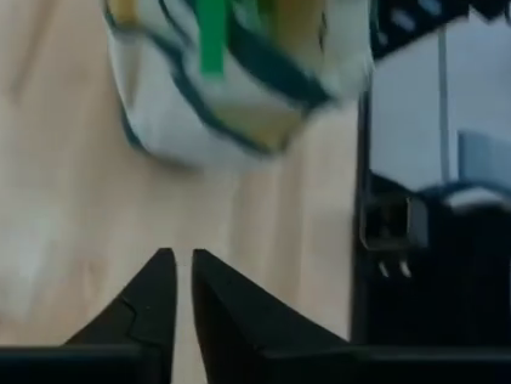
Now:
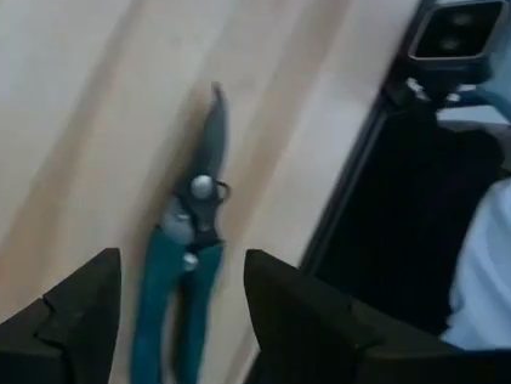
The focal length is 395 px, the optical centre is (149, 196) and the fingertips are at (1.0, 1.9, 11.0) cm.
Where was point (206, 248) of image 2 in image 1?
out of view
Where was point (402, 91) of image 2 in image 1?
[370, 269]
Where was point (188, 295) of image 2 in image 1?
out of view
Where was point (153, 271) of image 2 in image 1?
out of view
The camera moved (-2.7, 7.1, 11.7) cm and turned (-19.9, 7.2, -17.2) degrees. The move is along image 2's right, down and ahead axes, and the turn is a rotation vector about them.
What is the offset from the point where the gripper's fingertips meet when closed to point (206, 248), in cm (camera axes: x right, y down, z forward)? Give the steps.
In image 1: out of view, so can't triangulate
Depth: about 20.3 cm
Right of the camera = (x - centre x) * depth / focal length = (206 - 149) * 20.3 / 395 = 2.9 cm
Down from the camera = (y - centre y) * depth / focal length = (248 - 196) * 20.3 / 395 = 2.7 cm
Offset = (right, down, depth) - fingertips = (2.9, 2.7, 20.3) - (1.0, 1.9, 11.0) = (1.9, 0.8, 9.3) cm
Is that point where the fingertips would close? no
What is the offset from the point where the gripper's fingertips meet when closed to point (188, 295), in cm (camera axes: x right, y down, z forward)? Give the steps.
In image 1: out of view, so can't triangulate
Depth: about 21.3 cm
Right of the camera = (x - centre x) * depth / focal length = (188 - 149) * 21.3 / 395 = 2.1 cm
Down from the camera = (y - centre y) * depth / focal length = (295 - 196) * 21.3 / 395 = 5.3 cm
Offset = (right, down, depth) - fingertips = (2.1, 5.3, 21.3) - (1.0, 1.9, 11.0) = (1.1, 3.4, 10.3) cm
Is that point where the fingertips would close? no
